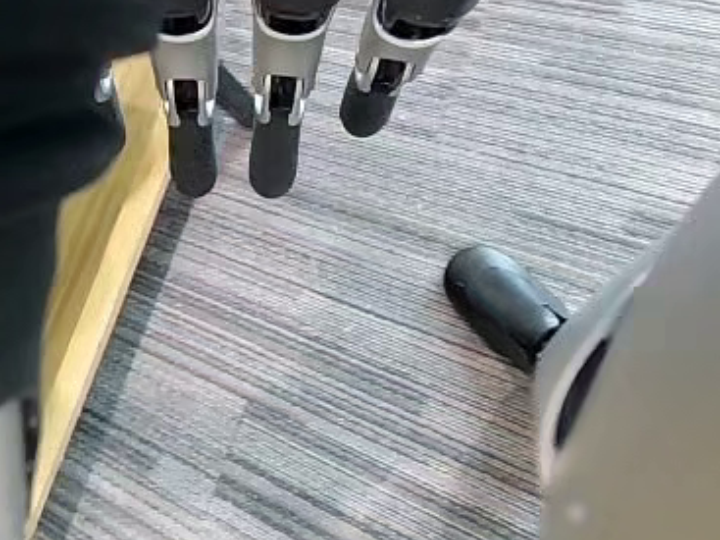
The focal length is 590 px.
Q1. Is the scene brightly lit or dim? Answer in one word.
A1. Bright

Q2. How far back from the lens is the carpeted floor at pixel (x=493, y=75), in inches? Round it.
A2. approximately 23 inches

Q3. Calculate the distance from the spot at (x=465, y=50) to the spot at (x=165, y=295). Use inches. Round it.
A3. approximately 15 inches

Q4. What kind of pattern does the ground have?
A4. It has uneven streaky stripes in lighter and darker shades.

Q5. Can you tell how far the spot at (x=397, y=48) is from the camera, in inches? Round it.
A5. approximately 5 inches

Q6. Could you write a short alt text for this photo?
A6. A robot hand with black fingertips hovers over a striped grey carpet beside a pale wooden edge.

